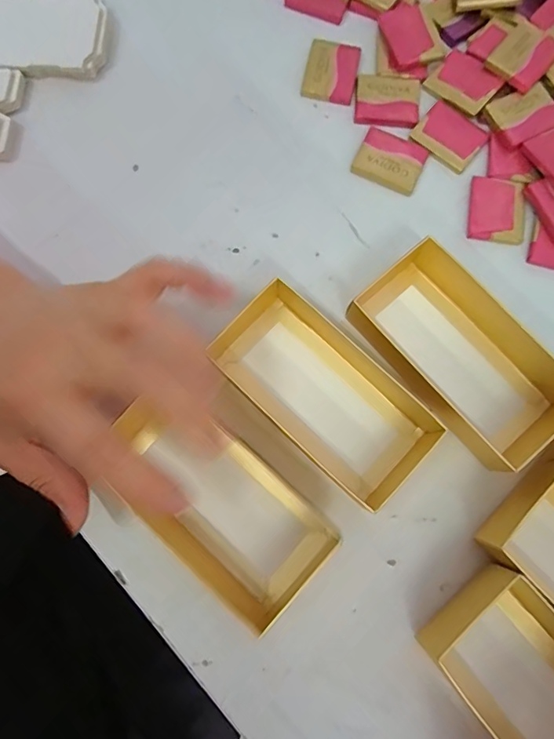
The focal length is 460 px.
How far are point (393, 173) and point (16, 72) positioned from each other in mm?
235

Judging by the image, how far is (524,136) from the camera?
27.7 centimetres

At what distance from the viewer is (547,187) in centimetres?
27.3

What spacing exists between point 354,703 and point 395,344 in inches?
7.30

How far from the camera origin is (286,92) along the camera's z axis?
29.0cm

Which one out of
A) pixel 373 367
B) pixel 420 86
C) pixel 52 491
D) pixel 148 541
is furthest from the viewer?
pixel 420 86

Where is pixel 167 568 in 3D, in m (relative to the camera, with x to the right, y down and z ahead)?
(-0.056, 0.101, 0.237)

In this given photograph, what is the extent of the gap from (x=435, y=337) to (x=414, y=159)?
0.11m

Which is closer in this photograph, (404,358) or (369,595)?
(369,595)

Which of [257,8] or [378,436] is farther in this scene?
[257,8]

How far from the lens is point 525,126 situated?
0.913 ft

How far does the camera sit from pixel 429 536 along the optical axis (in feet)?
0.80

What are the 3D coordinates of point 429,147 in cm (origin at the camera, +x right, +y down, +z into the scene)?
(9.3, -13.6, 28.4)

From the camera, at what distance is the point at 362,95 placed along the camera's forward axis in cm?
28.8

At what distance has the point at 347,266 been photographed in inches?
10.77

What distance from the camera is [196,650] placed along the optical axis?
0.23 metres

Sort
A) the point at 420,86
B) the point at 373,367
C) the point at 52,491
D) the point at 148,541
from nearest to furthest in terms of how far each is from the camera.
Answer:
the point at 52,491
the point at 148,541
the point at 373,367
the point at 420,86

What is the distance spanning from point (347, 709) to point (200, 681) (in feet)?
0.24

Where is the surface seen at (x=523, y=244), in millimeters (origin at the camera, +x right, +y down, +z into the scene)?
(144, -73, 272)

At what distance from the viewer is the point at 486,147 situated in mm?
283

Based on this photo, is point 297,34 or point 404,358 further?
point 297,34

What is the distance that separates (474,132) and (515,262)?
86 mm

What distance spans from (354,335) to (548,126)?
173 mm
